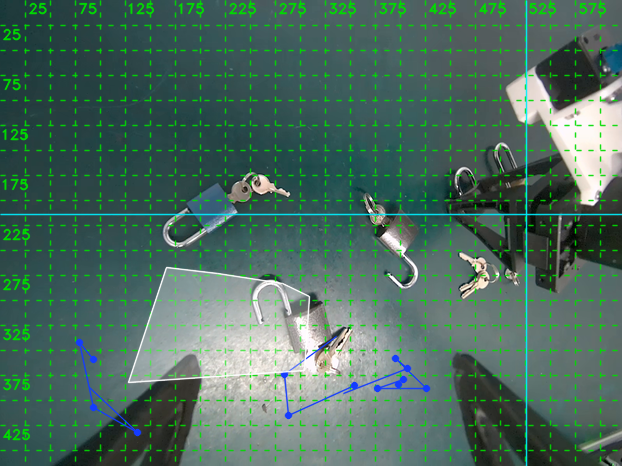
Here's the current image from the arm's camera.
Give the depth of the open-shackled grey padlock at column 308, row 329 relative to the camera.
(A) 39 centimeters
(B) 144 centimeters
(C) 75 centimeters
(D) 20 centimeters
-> D
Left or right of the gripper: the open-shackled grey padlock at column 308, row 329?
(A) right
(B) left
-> B
